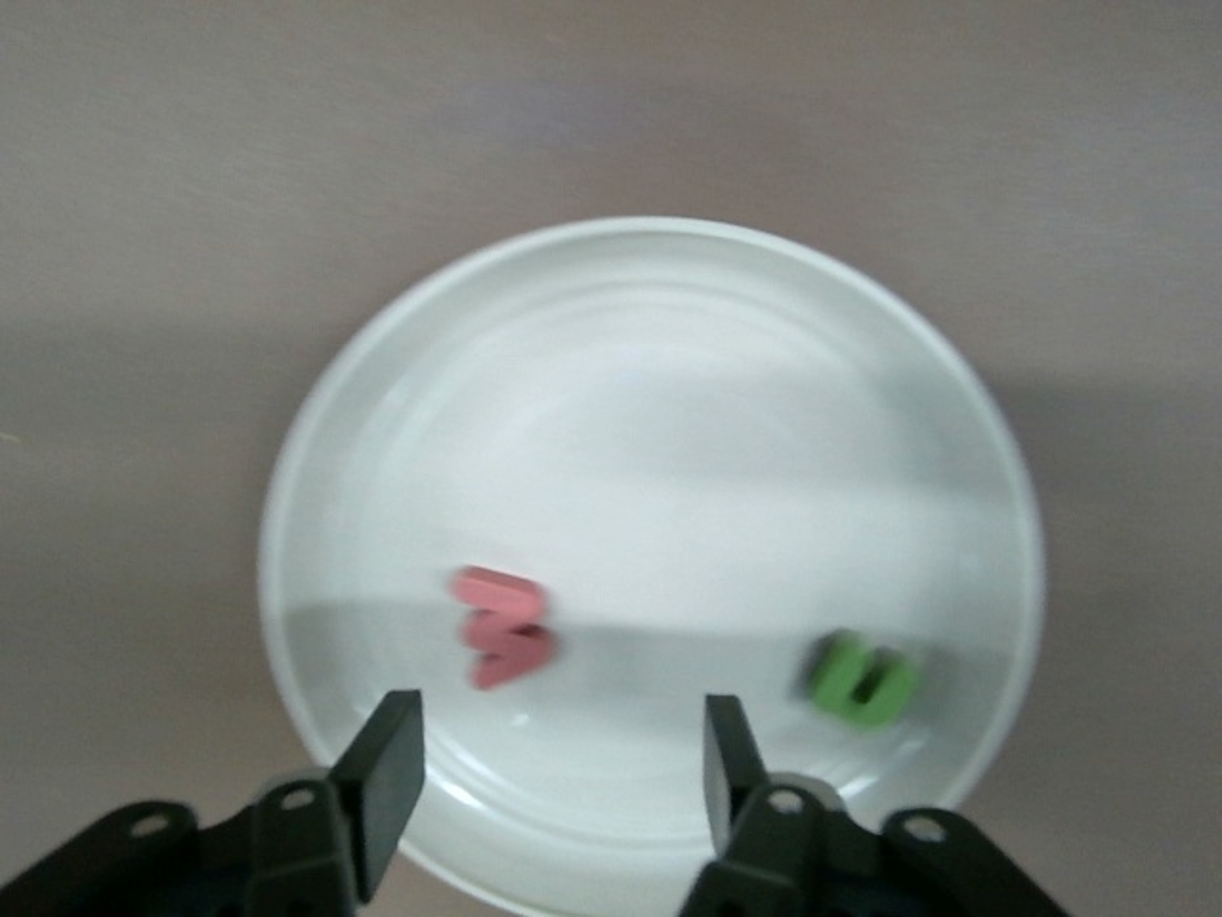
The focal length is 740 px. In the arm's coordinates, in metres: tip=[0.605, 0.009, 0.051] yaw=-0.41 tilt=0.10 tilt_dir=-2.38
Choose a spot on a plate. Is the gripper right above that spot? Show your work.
Plate: at (684, 425)
Spot straight below the gripper: (583, 633)
Gap right in the image: about 0.028 m
Gap up in the image: about 0.060 m
Image right, in the arm's axes = (cos(yaw), sin(yaw)) = (cos(-0.41), sin(-0.41)) = (0.917, -0.399)
Image up, in the arm's axes = (-sin(yaw), cos(yaw)) = (0.399, 0.917)
Move = gap right * image right + gap up * image up = 0.028 * (0.917, -0.399) + 0.060 * (0.399, 0.917) = (0.050, 0.044) m
Target = tip + move = (0.605, 0.009) + (0.050, 0.044) = (0.655, 0.053) m
Length of the move = sqrt(0.050^2 + 0.044^2) = 0.067 m
Lined up (within 0.02 m)? 0.067 >= 0.02, so no
